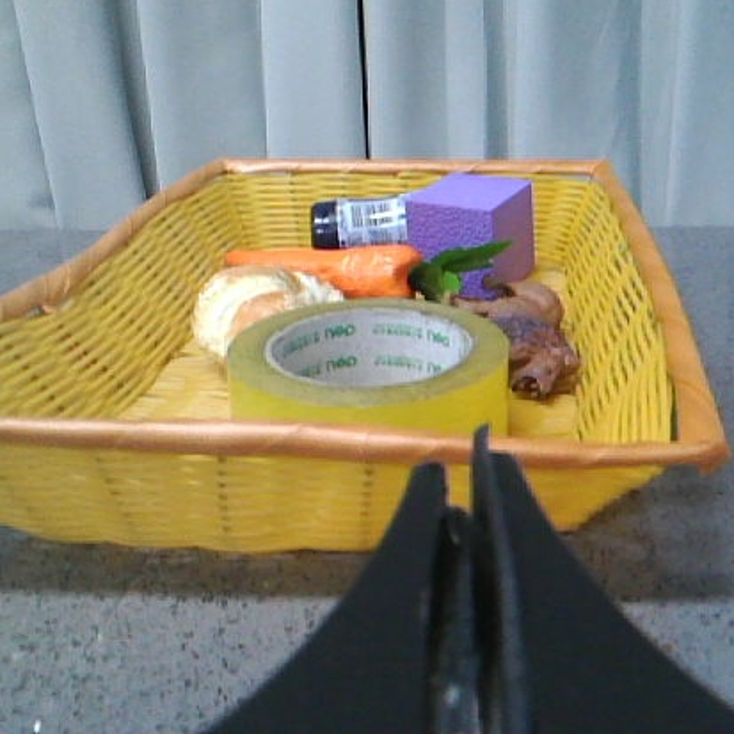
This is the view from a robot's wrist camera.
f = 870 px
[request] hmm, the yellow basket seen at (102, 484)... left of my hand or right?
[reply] left
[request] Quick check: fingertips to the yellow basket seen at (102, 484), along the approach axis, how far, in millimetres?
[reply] 145
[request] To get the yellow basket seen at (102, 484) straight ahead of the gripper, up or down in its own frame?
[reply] down
